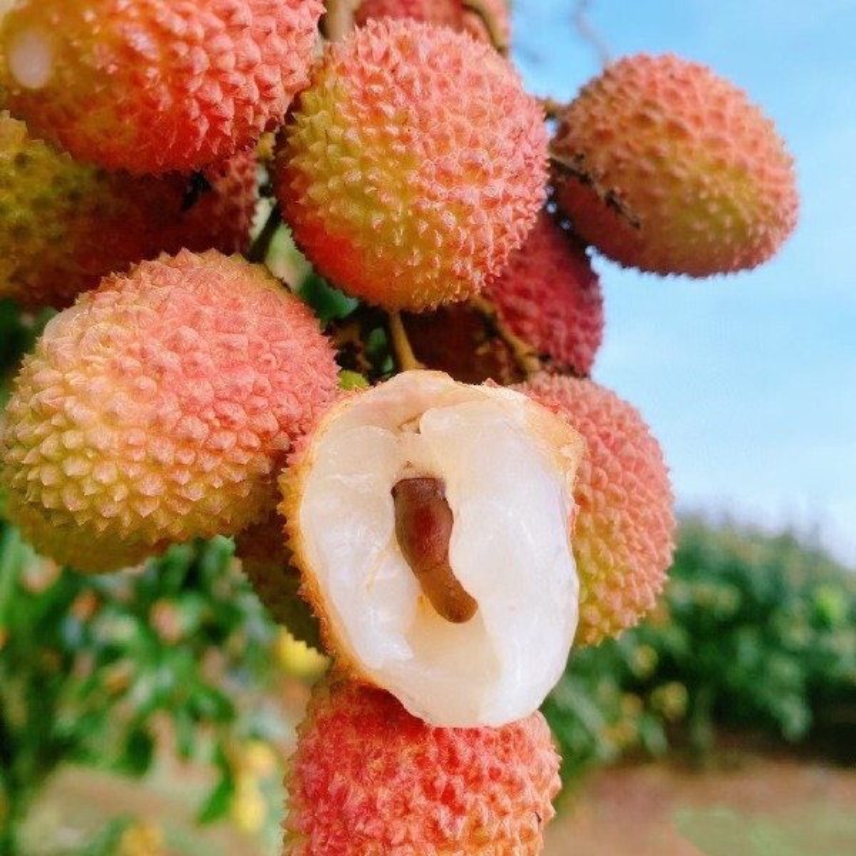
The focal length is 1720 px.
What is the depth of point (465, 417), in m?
0.192
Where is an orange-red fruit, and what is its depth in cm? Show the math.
Position in the image: (411, 166)
Edge pixels: (391, 308), (431, 26)
Span in the image = √((431 − 391)² + (308 − 26)²) = 285 px
Real span ≈ 3.4 cm
Depth = focal length × real span ÷ span in the image = 1720 × 3.4 ÷ 285 = 20.5 cm
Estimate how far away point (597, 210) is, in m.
0.249
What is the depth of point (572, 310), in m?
0.247
